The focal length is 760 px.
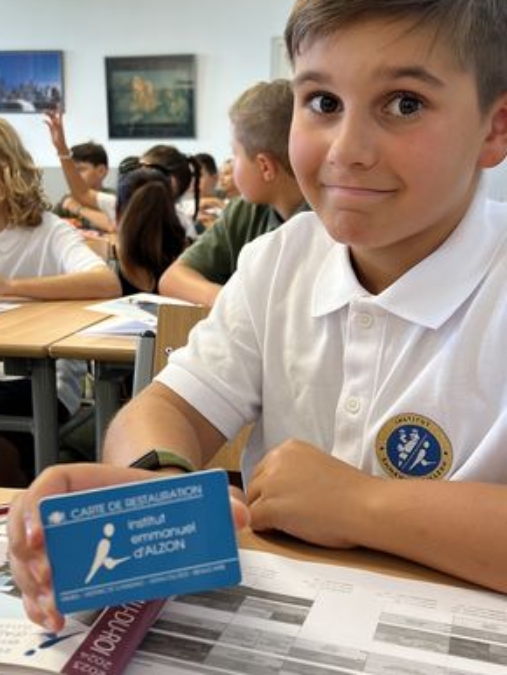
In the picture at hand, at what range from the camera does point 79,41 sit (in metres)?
7.57

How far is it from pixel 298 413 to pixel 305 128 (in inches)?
14.0

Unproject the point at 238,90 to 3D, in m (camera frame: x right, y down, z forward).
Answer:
(-0.15, -2.41, 7.49)

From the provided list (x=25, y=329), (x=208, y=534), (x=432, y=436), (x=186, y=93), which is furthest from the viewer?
(x=186, y=93)

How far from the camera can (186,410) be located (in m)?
0.96

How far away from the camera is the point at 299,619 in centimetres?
56

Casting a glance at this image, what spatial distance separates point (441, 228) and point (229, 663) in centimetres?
56

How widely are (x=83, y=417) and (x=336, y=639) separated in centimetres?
175

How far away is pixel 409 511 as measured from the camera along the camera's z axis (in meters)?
0.65

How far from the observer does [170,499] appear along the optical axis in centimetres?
48

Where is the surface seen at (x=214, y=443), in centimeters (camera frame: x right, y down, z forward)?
(-5, 14, 97)

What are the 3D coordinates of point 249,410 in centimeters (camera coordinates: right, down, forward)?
(-1, 10, 100)

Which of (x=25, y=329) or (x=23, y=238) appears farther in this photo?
(x=23, y=238)

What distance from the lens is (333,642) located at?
533 millimetres

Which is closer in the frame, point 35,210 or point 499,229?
point 499,229

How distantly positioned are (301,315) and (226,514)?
20.1 inches

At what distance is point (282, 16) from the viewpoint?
7.37 metres

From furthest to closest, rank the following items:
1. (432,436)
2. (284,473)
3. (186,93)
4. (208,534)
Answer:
(186,93) > (432,436) > (284,473) > (208,534)

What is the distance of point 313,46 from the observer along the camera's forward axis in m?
0.79

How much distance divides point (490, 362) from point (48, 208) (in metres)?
1.98

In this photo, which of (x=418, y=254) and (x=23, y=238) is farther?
(x=23, y=238)

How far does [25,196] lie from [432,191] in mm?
1855

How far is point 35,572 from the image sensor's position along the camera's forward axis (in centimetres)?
50
